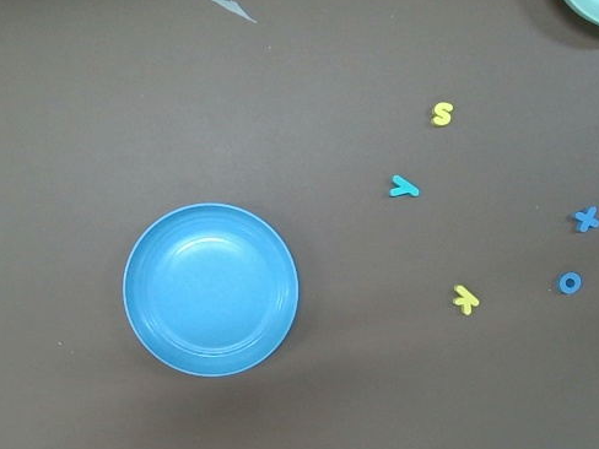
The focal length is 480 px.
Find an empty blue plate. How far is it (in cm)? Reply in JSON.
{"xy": [210, 288], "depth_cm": 55.2}
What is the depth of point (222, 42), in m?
0.521
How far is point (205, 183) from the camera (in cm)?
54.3
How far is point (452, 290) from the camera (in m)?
0.558
